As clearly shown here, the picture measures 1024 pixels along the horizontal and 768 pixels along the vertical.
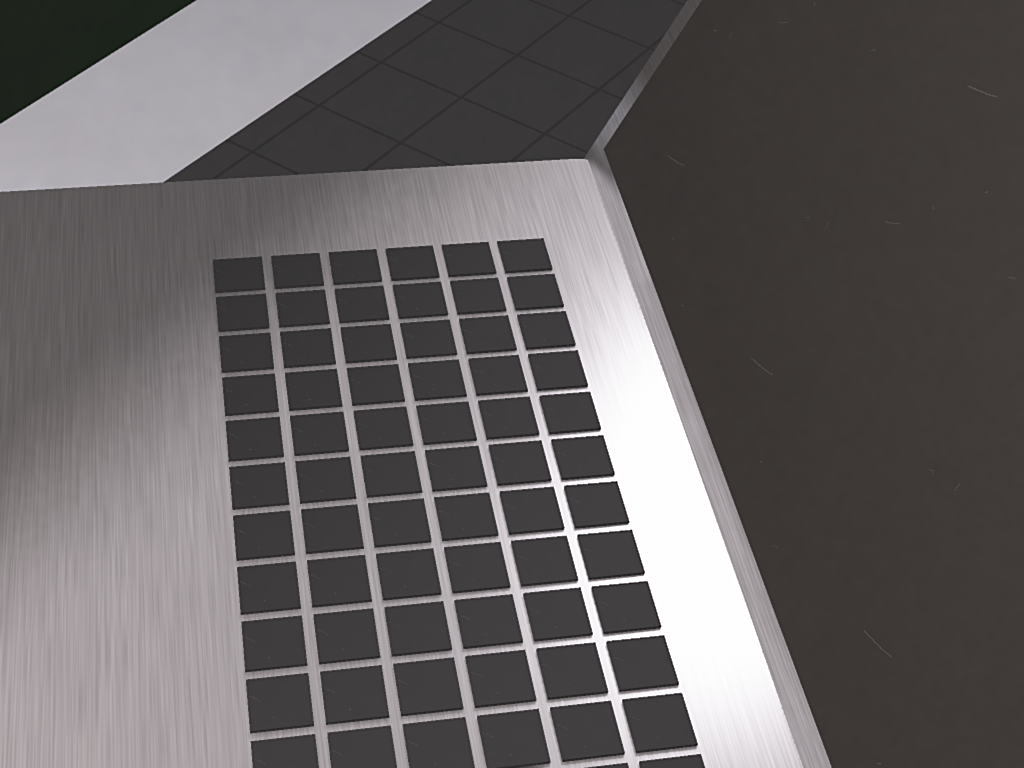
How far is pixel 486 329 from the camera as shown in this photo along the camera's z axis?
1.754 ft

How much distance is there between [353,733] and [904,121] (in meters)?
0.22

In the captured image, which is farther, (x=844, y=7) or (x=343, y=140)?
(x=343, y=140)

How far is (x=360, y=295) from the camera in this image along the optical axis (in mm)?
543

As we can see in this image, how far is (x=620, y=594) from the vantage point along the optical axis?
45.8 centimetres

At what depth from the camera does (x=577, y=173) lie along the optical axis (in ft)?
1.97

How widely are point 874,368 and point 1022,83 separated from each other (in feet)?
0.26

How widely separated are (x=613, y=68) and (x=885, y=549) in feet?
1.03

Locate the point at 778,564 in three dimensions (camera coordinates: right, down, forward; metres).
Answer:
(0.071, 0.048, 0.450)

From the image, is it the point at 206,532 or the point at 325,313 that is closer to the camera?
the point at 206,532

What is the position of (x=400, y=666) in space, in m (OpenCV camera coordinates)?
(-0.029, 0.073, 0.436)

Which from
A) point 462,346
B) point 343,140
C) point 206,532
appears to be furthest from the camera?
point 343,140

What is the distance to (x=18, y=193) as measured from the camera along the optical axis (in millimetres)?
573

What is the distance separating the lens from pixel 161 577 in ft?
1.49

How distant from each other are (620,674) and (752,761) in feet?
0.13

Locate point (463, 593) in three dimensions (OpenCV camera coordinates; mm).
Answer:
(-13, 57, 457)

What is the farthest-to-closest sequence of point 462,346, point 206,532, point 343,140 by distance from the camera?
point 343,140 → point 462,346 → point 206,532

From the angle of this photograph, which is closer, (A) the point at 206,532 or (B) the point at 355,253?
(A) the point at 206,532

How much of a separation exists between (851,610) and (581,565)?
0.08m

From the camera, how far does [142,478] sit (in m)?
0.48

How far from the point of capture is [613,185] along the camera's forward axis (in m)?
0.58

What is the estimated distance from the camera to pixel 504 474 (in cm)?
48.9
